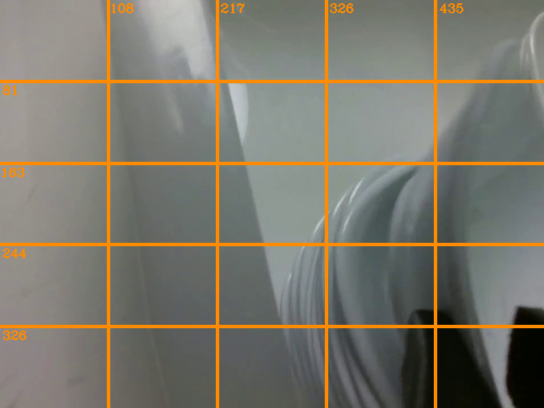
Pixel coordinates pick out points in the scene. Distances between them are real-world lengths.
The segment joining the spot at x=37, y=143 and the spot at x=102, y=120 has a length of 34mm.
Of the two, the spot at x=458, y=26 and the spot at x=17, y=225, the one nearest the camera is the spot at x=17, y=225.
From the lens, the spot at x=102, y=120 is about 282mm away.
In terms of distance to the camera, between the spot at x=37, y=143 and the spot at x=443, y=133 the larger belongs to the spot at x=443, y=133.
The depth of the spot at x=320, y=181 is 284mm.
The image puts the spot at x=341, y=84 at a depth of 316mm.
